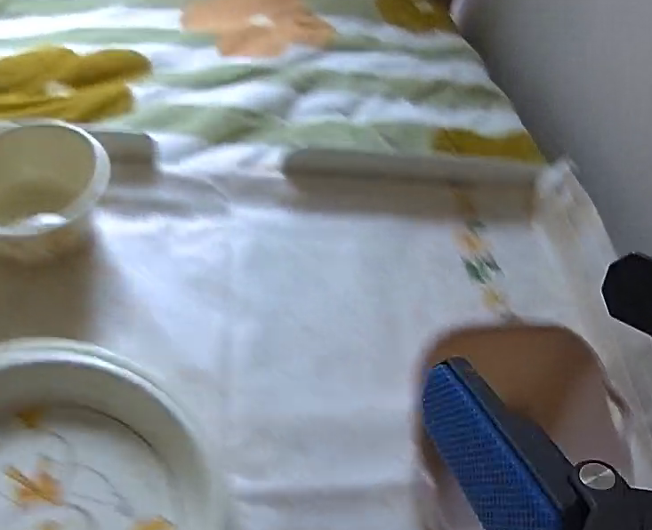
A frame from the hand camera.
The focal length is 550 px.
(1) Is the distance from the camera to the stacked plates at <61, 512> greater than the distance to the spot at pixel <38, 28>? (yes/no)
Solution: no
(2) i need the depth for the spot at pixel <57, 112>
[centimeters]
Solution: 69.8 cm
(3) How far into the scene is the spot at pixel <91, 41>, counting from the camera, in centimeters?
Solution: 82.1 cm
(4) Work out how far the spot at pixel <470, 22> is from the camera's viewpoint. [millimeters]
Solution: 1306 mm
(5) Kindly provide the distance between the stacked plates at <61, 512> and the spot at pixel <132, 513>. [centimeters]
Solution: 3.8 cm
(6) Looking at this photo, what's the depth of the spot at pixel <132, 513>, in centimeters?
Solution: 25.4 cm
